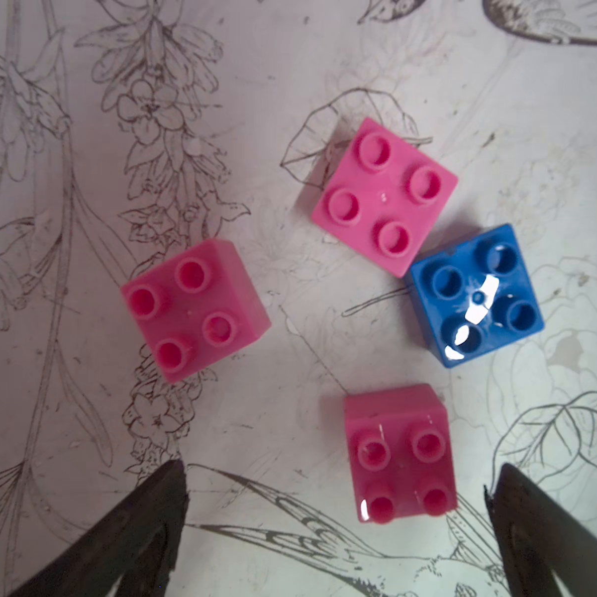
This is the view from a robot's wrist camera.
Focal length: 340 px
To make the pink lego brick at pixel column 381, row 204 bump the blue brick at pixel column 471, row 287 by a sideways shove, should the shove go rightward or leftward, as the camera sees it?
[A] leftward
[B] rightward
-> [B] rightward
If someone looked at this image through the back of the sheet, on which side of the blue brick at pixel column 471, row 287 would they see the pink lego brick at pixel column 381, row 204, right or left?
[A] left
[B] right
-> [B] right
